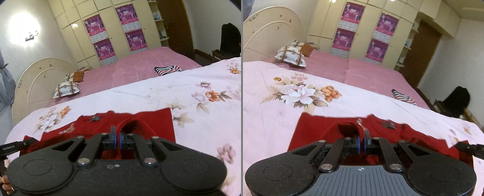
Give the depth of the point at column 383, row 41 relative to the camera.
Around 7.5 ft
Where along the depth axis is the point at column 270, row 103, counting from the camera?
Around 0.8 ft
please estimate depth for the point at column 399, row 131
Around 1.1 ft
